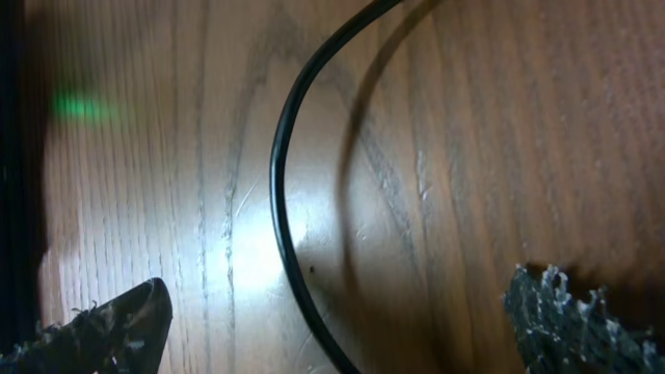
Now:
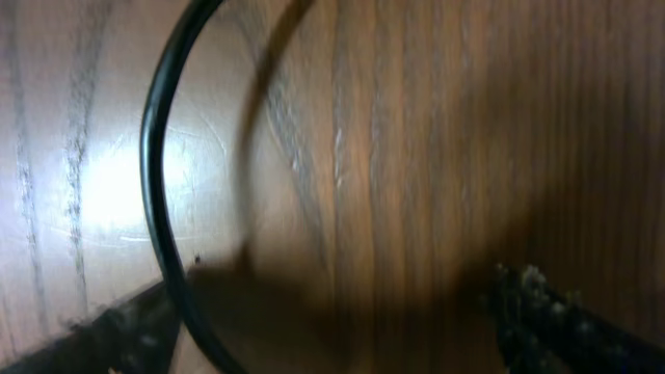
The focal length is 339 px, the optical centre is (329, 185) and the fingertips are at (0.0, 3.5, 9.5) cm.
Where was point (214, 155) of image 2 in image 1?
[321, 184]
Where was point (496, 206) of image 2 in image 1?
[588, 206]
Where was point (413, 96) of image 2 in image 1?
[482, 115]
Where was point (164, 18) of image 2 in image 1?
[285, 91]
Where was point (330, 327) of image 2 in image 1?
[428, 331]
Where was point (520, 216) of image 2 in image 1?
[618, 214]
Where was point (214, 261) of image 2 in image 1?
[325, 270]
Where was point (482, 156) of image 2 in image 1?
[562, 159]
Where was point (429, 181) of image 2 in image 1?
[509, 188]
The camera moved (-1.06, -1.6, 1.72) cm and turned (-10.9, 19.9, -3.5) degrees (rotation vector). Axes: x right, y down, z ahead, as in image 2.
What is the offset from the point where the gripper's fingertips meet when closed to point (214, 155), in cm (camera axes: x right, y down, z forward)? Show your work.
Same point in image 1: (321, 184)
Lens distortion: small
Corrected for the turn = (321, 184) rotated by (10.9, -19.9, 3.5) degrees = (198, 111)
Disparity in y = 111 - 155 = -44 px
Pixels from centre = 111 - 185 = -74 px
Depth = (focal length · move down - pixels from centre · move ahead) / disparity = (339 · (-1.6) - (-74) · 1.72) / (-44) = (-542.4 - (-127.28)) / (-44) = -415.12 / (-44) = 9.4 cm
Right of the camera = (x - centre x) · depth / focal length = (214 - 329) · 9.4 / 339 = -3.2 cm
Down from the camera = (y - centre y) · depth / focal length = (155 - 185) · 9.4 / 339 = -0.8 cm
From the fingertips = (right, down, depth) - fingertips = (-3.2, -0.8, 9.4) - (0.0, 3.5, 9.5) = (-3.2, -4.3, -0.1) cm
If I closed now, would that point be between the fingertips? no
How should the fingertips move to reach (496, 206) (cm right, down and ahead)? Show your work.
Same point in image 1: (588, 206)
Lens distortion: small
Corrected for the turn = (588, 206) rotated by (10.9, -19.9, 3.5) degrees = (436, 153)
Disparity in x = 436 - 496 = -60 px
Pixels from centre = 436 - 329 = 107 px
Depth = (focal length · move right - pixels from centre · move ahead) / disparity = (339 · (-1.06) - 107 · 1.72) / (-60) = (-359.34 - 184.04) / (-60) = -543.38 / (-60) = 9.1 cm
Right of the camera = (x - centre x) · depth / focal length = (496 - 329) · 9.1 / 339 = 4.5 cm
Down from the camera = (y - centre y) · depth / focal length = (206 - 185) · 9.1 / 339 = 0.6 cm
From the fingertips = (right, down, depth) - fingertips = (4.5, 0.6, 9.1) - (0.0, 3.5, 9.5) = (4.5, -2.9, -0.4) cm
If I closed now, would that point be between the fingertips? no
